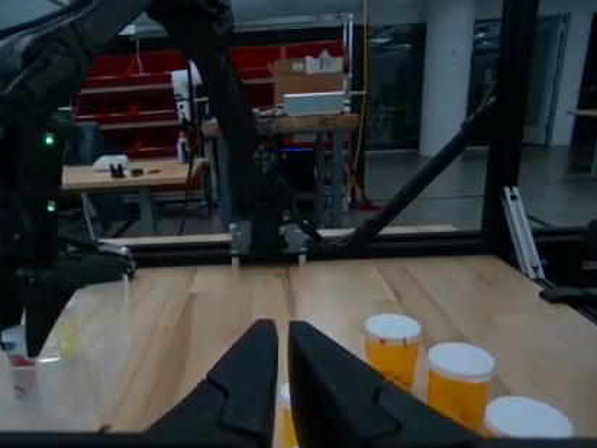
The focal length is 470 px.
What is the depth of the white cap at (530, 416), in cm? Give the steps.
True span ≈ 4.6 cm
Edge pixels: (486, 416), (565, 416)
Span in the image = 565 − 486 = 79 px
Distance = focal length × true span ÷ span in the image = 470 × 4.6 ÷ 79 = 27.4 cm
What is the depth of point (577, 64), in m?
4.625
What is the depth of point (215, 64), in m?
0.609
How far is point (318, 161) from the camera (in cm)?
239.6
